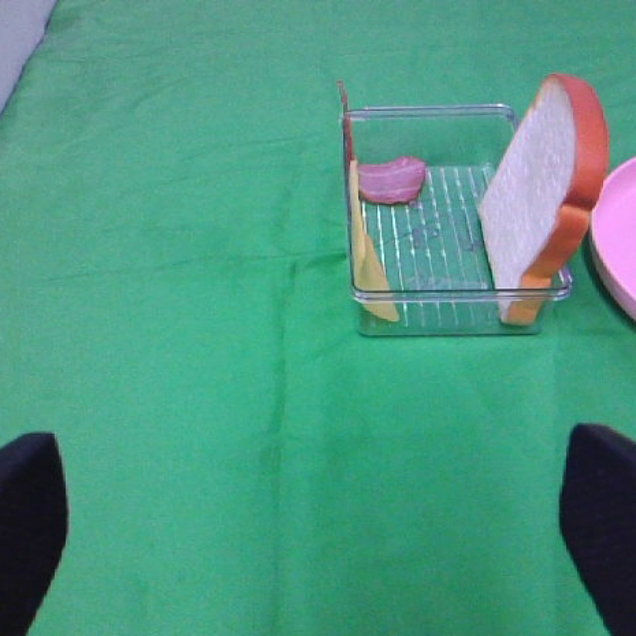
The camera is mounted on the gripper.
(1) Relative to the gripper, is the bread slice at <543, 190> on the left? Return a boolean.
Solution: false
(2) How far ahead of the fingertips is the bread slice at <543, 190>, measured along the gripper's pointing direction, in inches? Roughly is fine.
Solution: 11
